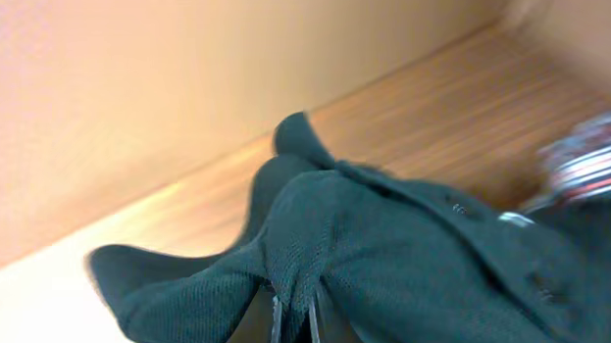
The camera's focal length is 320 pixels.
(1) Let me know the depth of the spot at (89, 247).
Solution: around 17.5 in
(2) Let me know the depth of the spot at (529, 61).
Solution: around 17.5 in
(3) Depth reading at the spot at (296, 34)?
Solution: around 14.2 in
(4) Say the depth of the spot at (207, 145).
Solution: around 17.3 in
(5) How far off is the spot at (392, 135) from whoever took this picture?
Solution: around 17.0 in
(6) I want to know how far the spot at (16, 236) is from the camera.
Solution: around 16.6 in
